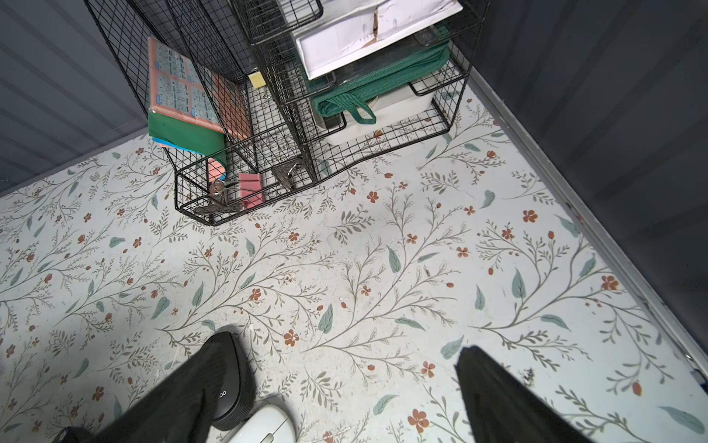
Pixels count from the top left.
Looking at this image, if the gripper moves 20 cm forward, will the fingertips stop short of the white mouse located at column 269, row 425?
No

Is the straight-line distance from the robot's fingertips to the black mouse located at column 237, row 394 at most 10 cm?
No

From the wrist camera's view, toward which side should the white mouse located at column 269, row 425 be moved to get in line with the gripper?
Right

